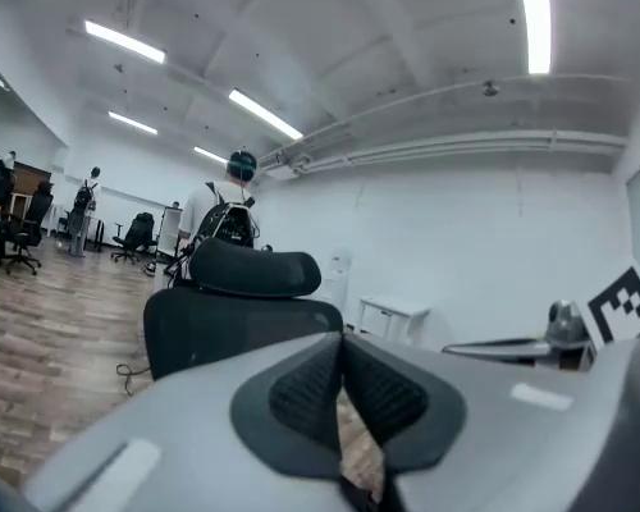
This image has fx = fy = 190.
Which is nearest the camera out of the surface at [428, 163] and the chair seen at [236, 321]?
the chair seen at [236, 321]
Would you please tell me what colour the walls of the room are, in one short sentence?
The walls are white.
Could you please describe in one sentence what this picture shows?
A wide-angle view past a gripper's jaws shows a bright room with a wood-look floor, office chairs, long ceiling lights and a few people standing in it.
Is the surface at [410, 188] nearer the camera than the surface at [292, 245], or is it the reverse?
the surface at [410, 188]
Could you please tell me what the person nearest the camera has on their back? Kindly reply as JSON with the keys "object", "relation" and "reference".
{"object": "backpack", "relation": "on", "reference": "back of the nearest person"}
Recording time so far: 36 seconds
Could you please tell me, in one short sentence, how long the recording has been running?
The recording has been running for 36 seconds.
